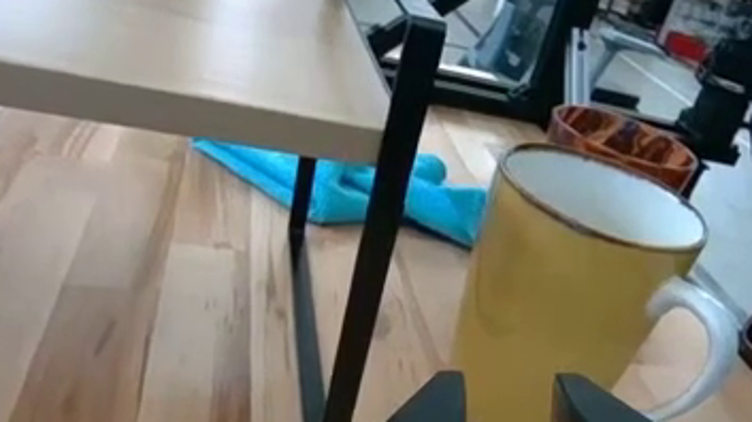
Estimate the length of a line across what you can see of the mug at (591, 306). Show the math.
True size ≈ 11.4 cm
Endpoints: (468, 278), (736, 340)
Size in pixels = √((736 - 468)² + (340 - 278)²) = 275 px
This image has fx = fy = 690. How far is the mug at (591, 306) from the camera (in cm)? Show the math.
Distance = focal length × true size / size in pixels = 690 × 11.4 / 275 = 28.6 cm
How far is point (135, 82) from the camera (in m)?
0.18
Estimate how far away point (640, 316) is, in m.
0.29
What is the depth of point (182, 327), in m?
0.33
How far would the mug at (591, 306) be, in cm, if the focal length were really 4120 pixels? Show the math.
Distance = focal length × true size / size in pixels = 4120 × 11.4 / 275 = 170.8 cm
